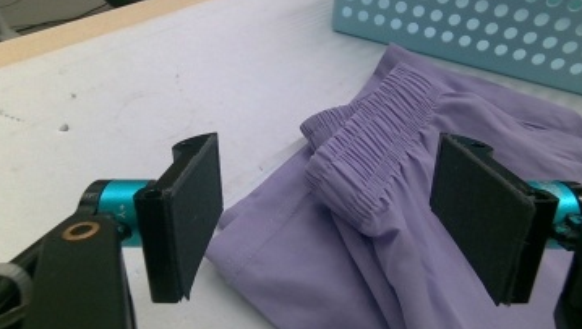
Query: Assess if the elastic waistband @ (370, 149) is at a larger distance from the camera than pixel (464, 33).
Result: nope
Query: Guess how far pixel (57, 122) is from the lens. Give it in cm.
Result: 22.6 cm
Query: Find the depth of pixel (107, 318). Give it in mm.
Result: 49 mm
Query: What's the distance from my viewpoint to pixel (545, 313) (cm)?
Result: 16.5 cm
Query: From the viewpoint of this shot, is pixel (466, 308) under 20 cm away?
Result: yep
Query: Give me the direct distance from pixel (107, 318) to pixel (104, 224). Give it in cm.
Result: 2.4 cm
